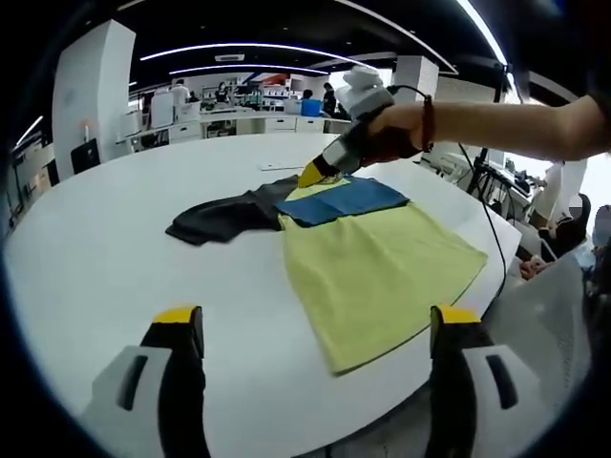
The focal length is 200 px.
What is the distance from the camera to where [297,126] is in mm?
2304

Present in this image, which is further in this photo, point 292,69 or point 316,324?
point 292,69

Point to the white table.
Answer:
(95,258)

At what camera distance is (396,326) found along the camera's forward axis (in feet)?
0.626

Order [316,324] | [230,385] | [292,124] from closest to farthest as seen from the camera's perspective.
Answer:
1. [230,385]
2. [316,324]
3. [292,124]

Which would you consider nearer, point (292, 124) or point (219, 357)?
point (219, 357)

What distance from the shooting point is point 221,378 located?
0.126 metres

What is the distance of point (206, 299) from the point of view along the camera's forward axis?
194mm

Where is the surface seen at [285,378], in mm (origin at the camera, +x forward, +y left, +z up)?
(139, 25, -133)

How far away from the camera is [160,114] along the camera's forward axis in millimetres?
1420

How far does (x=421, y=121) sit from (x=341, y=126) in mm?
3144

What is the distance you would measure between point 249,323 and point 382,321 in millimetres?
142

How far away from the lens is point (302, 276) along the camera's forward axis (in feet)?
0.792

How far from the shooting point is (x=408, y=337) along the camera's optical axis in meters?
0.179

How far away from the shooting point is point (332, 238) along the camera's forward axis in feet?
1.007

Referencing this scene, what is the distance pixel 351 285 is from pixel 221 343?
16.2cm

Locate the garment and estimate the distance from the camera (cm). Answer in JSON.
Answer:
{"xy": [372, 267], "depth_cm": 26.5}

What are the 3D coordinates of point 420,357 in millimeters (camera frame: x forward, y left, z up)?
(158, -112, -139)

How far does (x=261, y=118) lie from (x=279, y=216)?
7.762ft
